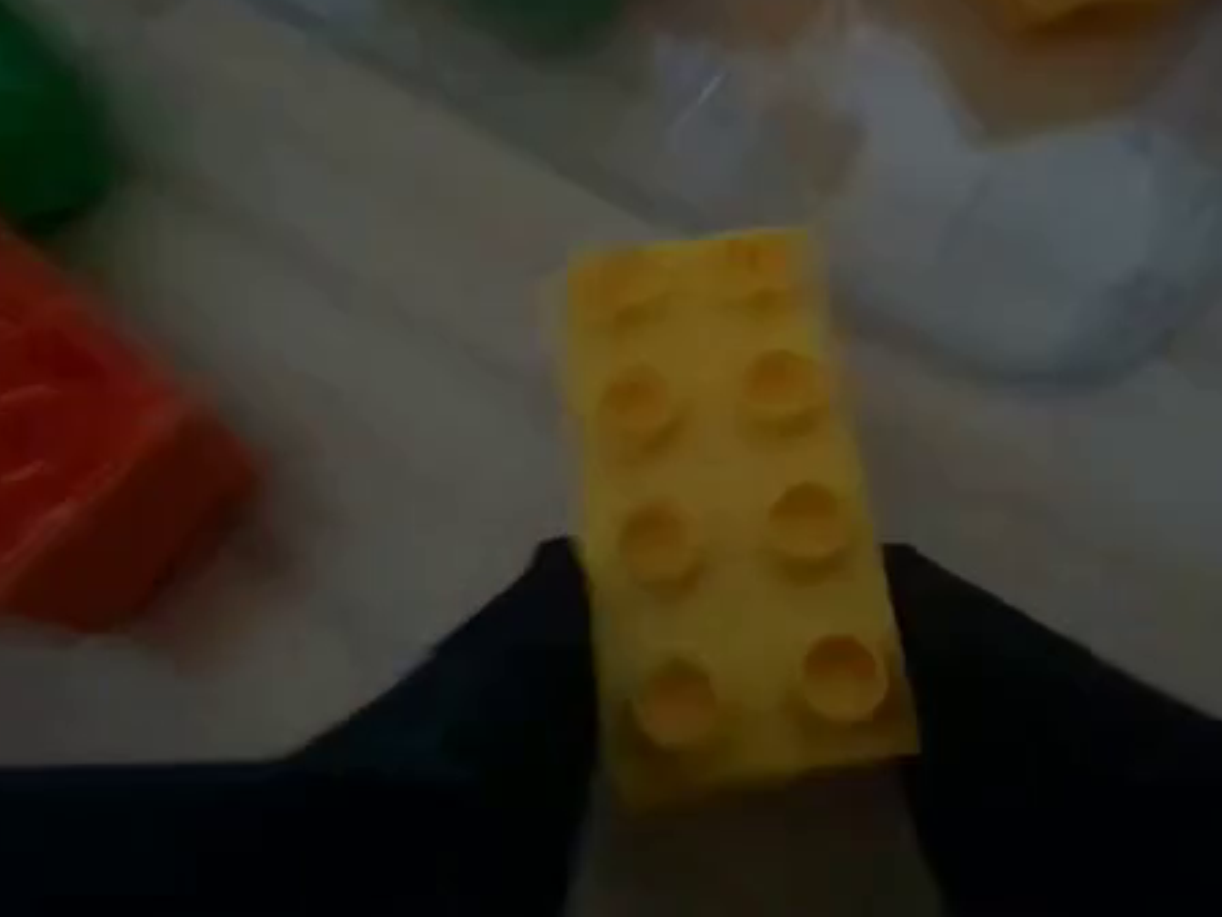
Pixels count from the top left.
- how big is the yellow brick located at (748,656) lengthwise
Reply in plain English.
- That's around 5.7 cm.
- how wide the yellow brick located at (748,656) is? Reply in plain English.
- The yellow brick located at (748,656): about 2.9 cm.
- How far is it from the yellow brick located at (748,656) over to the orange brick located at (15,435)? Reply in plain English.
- I'd say 7.7 cm.
